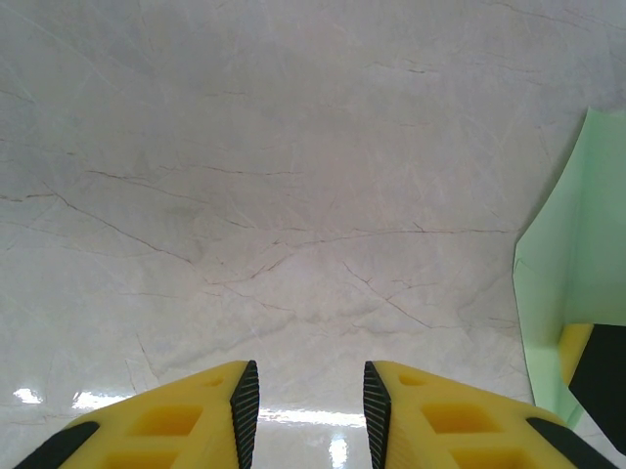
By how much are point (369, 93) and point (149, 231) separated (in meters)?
0.12

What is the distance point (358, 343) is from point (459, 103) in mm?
134

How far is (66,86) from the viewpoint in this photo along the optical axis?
0.498ft

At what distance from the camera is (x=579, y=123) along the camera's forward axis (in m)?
0.22

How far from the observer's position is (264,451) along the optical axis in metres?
0.18

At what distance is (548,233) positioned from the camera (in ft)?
0.72

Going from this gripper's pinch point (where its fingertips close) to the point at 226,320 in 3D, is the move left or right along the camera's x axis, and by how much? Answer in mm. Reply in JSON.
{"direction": "left", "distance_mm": 37}

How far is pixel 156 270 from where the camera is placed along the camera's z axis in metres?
0.17

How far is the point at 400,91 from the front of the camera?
190 millimetres

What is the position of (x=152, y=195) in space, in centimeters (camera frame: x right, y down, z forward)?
(-6.6, -1.7, 16.3)

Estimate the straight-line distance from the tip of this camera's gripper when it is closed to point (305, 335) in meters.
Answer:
0.09

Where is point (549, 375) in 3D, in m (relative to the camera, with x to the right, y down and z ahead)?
(0.143, 0.083, 0.224)

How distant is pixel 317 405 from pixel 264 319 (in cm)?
5.1

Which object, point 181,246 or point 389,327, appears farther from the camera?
point 389,327

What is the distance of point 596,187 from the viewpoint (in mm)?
226

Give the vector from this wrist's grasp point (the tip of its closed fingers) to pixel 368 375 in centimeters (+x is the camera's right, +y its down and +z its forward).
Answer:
(1.3, -0.3, -0.6)

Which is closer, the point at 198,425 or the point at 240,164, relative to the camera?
the point at 198,425

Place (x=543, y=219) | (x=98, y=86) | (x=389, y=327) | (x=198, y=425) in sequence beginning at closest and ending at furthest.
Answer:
1. (x=198, y=425)
2. (x=98, y=86)
3. (x=389, y=327)
4. (x=543, y=219)

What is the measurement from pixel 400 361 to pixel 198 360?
0.331 feet

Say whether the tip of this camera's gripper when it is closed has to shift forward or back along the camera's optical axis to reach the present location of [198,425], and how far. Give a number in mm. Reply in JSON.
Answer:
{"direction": "back", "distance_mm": 31}

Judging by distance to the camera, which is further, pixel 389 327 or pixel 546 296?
pixel 546 296

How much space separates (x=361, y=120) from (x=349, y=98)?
12 mm

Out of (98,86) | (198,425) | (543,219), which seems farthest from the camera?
(543,219)

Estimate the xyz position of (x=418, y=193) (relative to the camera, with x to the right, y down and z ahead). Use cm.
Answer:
(5.6, -2.1, 19.5)

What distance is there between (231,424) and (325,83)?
15.5 centimetres

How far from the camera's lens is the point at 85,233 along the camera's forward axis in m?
0.16

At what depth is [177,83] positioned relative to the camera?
0.16 metres
